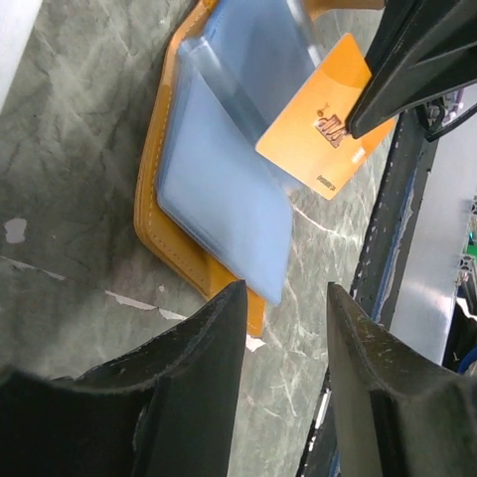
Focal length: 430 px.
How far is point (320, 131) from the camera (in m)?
0.183
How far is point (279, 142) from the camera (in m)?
0.171
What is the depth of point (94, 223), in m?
0.141
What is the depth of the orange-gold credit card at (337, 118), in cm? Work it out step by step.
Physical size ≈ 5.1 cm
Endpoints: (292, 175), (367, 82)
Apparent size = √((367 − 292)² + (175 − 82)²) = 119 px
Distance from the camera = focal length × physical size ÷ apparent size = 430 × 5.1 ÷ 119 = 18.4 cm
